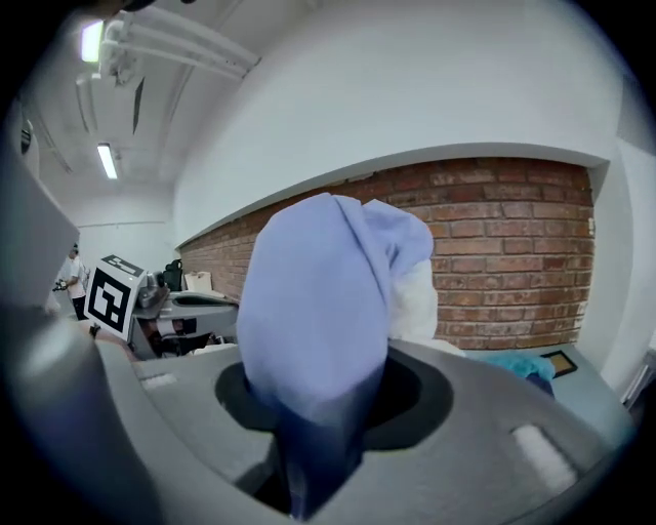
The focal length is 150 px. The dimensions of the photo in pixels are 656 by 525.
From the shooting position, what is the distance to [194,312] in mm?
141

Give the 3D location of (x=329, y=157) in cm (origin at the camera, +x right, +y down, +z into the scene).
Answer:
(-0.2, -35.3, 48.2)

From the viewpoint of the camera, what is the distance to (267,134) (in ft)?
2.101

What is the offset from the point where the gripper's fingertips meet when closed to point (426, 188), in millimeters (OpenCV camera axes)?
(338, -296, 348)

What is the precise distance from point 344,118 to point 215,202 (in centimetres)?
113.3

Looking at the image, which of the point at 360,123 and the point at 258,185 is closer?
the point at 360,123

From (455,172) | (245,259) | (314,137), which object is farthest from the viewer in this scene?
(245,259)

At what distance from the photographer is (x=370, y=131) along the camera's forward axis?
1.299ft

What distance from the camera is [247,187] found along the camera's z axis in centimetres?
76.0

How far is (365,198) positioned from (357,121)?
10.92 inches

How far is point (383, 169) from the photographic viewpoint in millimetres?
520

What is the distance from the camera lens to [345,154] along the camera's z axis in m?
0.450

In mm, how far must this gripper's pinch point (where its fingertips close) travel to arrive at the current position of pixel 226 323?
143

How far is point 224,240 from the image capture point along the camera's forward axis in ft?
4.147

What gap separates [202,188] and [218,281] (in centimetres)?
98.8

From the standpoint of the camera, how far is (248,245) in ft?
3.416

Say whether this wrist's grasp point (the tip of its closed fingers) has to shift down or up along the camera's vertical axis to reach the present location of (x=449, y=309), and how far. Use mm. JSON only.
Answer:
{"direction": "down", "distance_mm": 125}

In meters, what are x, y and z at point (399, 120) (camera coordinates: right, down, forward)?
(0.204, -0.410, 0.346)

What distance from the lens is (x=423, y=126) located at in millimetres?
315

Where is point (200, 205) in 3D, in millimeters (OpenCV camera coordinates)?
(-1334, -548, 1274)

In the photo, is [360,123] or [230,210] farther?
[230,210]

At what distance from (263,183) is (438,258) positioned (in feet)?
2.659

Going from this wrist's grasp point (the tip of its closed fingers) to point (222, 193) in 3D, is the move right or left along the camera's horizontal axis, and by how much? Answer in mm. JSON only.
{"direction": "left", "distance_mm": 771}

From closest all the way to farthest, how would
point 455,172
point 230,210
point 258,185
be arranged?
1. point 455,172
2. point 258,185
3. point 230,210

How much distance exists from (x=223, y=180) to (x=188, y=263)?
2.444 m

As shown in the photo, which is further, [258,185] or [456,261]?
[258,185]

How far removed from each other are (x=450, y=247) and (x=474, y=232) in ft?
0.313
